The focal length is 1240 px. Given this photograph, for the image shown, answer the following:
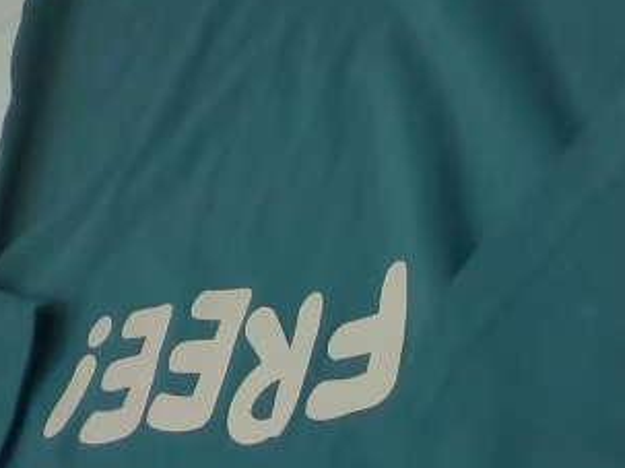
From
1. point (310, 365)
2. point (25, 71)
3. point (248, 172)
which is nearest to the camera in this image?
point (310, 365)

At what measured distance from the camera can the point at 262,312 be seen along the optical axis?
1.325ft

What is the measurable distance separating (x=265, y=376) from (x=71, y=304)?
144 millimetres

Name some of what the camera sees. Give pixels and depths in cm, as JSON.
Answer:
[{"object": "lettering", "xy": [256, 421], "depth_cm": 37.5}]

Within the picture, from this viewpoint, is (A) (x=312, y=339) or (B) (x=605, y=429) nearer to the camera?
(B) (x=605, y=429)

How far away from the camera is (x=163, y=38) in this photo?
0.56m

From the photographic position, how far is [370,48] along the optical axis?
440 millimetres

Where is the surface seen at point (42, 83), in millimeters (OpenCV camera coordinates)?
(-140, -78, 650)

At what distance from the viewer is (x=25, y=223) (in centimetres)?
56.2

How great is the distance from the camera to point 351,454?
338 millimetres

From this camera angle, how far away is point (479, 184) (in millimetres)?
358

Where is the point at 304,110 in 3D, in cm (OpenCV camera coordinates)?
(-0.3, -4.4, 45.1)

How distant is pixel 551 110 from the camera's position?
0.35 m

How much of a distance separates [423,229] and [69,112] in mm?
287

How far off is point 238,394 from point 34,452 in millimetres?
114

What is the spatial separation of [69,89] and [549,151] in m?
0.34

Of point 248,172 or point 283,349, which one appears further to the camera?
point 248,172

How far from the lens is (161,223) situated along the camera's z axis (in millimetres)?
482
